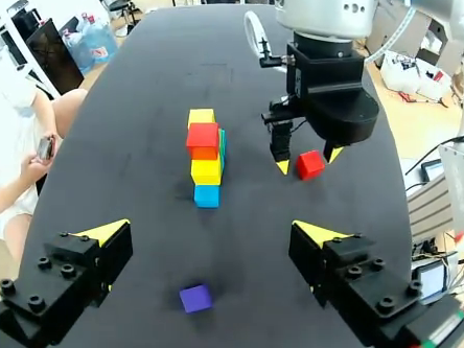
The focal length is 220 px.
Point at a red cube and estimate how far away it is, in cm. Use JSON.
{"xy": [203, 143], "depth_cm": 22.2}
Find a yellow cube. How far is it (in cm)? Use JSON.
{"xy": [205, 170], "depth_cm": 23.7}
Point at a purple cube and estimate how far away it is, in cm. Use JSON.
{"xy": [195, 298], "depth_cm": 21.2}
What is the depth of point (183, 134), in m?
0.376
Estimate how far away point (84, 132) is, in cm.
40.5
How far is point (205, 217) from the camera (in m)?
0.295
